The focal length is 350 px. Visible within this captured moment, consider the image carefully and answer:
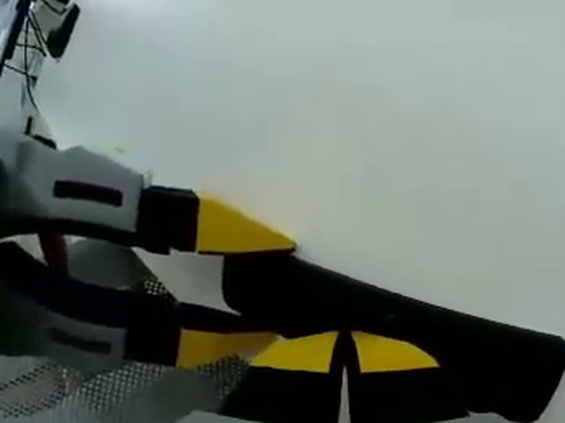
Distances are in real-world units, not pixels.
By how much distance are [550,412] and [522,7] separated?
0.175 metres

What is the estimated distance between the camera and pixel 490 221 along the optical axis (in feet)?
0.378

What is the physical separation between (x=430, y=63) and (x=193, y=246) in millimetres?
123

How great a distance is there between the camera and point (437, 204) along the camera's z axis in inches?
5.05

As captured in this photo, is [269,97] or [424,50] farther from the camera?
[269,97]

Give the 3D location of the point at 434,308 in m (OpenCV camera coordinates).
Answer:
(0.053, 0.036, 0.114)

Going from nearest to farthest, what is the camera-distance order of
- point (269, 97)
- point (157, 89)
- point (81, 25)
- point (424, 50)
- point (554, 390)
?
point (554, 390) → point (424, 50) → point (269, 97) → point (157, 89) → point (81, 25)

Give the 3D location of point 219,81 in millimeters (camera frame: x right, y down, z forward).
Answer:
(-42, -80, 207)

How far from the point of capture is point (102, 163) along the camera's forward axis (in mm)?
113

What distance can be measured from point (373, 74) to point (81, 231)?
0.141 meters

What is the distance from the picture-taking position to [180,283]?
8.11 inches

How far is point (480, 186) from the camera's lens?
4.64 inches

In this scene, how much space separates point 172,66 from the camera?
0.795ft

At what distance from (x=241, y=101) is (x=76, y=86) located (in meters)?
0.339

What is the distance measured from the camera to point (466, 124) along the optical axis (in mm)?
121

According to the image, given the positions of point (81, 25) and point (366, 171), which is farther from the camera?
point (81, 25)

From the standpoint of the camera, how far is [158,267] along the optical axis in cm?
21.9
